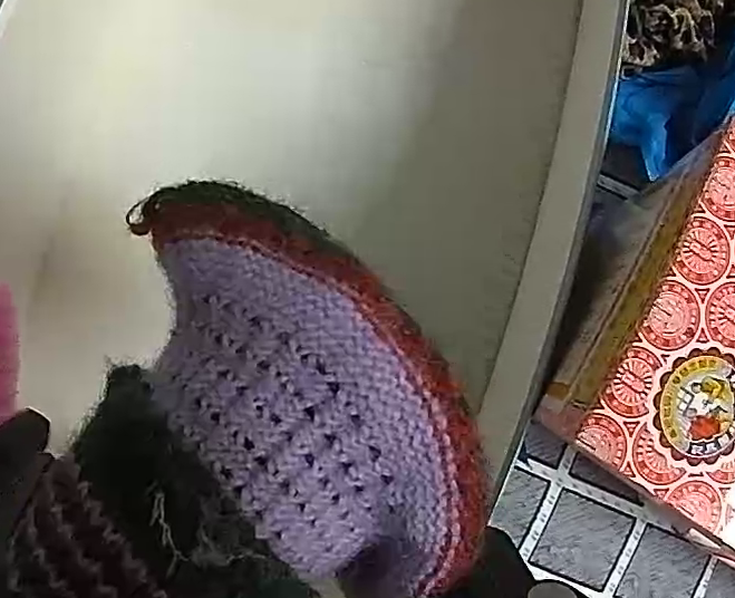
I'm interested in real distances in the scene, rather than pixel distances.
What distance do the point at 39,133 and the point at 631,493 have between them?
0.910ft

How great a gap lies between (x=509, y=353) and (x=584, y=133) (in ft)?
0.26

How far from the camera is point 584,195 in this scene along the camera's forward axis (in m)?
0.17

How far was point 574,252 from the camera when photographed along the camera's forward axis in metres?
0.17

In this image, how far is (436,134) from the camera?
269mm

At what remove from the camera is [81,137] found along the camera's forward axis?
10.86 inches

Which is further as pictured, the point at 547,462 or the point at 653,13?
the point at 547,462

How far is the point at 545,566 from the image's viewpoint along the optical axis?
25.6cm

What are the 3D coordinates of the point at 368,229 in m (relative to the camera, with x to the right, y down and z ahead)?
(0.001, -0.027, 0.268)

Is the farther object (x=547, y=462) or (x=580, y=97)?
(x=547, y=462)

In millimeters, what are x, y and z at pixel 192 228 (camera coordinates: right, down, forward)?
(-22, -9, 86)

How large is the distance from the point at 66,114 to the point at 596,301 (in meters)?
0.22

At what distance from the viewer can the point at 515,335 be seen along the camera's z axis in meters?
0.23

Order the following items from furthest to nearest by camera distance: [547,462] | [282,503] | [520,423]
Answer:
1. [547,462]
2. [520,423]
3. [282,503]

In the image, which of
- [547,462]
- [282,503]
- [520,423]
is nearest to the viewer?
[282,503]

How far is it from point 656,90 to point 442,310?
0.389 feet

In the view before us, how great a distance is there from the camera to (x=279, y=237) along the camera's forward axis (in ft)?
0.27

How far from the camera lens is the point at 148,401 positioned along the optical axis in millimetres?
82

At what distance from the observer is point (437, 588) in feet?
0.28

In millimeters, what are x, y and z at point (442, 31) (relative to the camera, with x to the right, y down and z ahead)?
(34, -110, 272)

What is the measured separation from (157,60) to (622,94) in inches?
7.68

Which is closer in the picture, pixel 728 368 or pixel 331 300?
pixel 331 300
